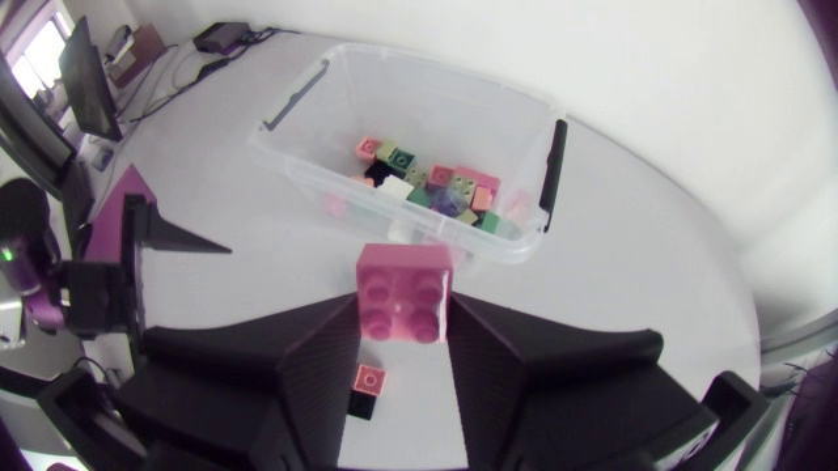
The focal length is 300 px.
Question: Can the hand, opened 63 millimetres, get around the pink brick? (Y/N)
Answer: Y.

